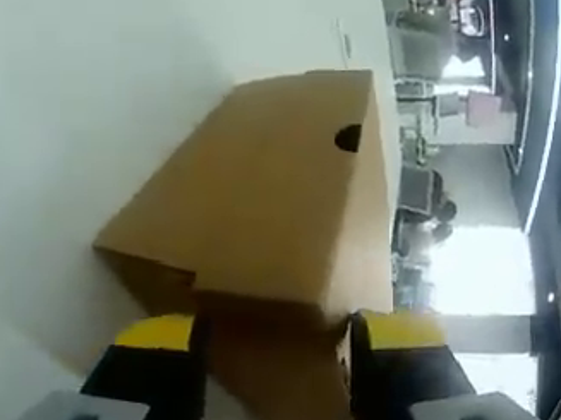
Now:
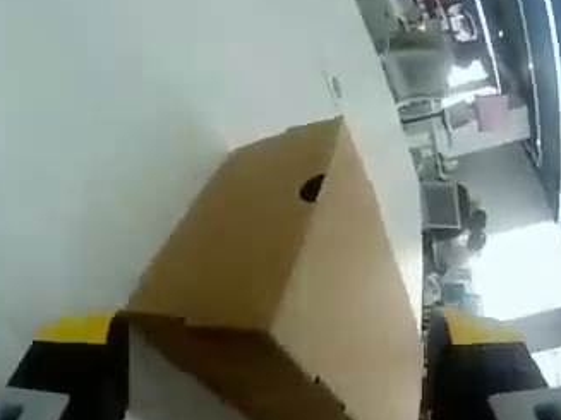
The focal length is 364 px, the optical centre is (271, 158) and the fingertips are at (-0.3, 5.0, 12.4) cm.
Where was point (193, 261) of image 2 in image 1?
[190, 198]
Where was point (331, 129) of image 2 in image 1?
[363, 81]
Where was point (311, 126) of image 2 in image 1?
[338, 73]
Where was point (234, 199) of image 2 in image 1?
[247, 134]
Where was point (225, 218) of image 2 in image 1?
[231, 155]
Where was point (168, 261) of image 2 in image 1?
[157, 194]
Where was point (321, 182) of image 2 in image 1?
[359, 133]
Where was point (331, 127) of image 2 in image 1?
[363, 80]
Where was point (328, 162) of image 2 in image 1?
[363, 114]
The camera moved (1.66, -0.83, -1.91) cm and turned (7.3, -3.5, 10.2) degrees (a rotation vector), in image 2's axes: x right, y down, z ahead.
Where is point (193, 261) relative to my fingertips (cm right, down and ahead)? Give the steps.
In image 1: (190, 198)
Lens distortion: too large to triangulate
Estimated depth ≈ 16.9 cm
Right of the camera ≈ -3.8 cm
Down from the camera ≈ 5.0 cm
From the fingertips = (right, down, depth) - fingertips = (-3.8, 5.0, 16.9) - (-0.3, 5.0, 12.4) = (-3.5, 0.0, 4.5) cm
Between the fingers? no
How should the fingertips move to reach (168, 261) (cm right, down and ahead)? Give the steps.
In image 1: (157, 194)
Lens distortion: too large to triangulate
Estimated depth ≈ 17.9 cm
Right of the camera ≈ -5.4 cm
Down from the camera ≈ 5.4 cm
From the fingertips = (right, down, depth) - fingertips = (-5.4, 5.4, 17.9) - (-0.3, 5.0, 12.4) = (-5.1, 0.4, 5.5) cm
Between the fingers? no
